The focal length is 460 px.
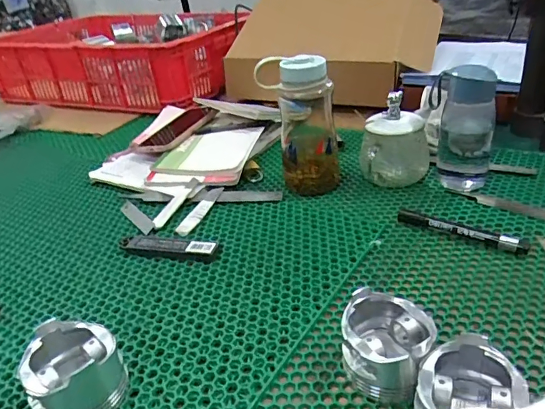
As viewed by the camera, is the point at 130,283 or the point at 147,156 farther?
the point at 147,156

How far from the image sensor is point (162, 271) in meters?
0.53

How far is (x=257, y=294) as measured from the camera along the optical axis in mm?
475

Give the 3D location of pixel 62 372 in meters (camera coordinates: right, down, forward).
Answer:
(-0.178, 0.142, 0.399)

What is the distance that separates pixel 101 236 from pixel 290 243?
0.25m

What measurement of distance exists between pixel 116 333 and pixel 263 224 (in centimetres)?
21.5

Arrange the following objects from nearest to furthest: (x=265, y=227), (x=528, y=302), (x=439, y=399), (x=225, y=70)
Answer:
1. (x=439, y=399)
2. (x=528, y=302)
3. (x=265, y=227)
4. (x=225, y=70)

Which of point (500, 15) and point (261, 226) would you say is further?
point (500, 15)

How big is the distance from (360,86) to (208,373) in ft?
2.10

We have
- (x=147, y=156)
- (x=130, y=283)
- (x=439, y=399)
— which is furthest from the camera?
(x=147, y=156)

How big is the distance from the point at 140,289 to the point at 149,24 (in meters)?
0.95

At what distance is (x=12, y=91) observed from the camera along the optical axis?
1139 millimetres

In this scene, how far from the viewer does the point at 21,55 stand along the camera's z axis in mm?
1069

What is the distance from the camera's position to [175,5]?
2120 mm

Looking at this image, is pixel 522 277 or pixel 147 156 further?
pixel 147 156

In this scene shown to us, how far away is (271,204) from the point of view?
2.035 ft

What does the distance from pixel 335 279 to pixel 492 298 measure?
0.501ft

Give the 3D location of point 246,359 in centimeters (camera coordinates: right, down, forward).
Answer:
(-2.2, 13.5, 40.5)

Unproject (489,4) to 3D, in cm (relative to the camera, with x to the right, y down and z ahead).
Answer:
(89.8, -83.0, 189.7)

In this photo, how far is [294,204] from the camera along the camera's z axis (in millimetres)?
626

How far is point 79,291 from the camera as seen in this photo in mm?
514

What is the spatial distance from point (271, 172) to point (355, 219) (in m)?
0.18

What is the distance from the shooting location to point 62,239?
61.4 cm
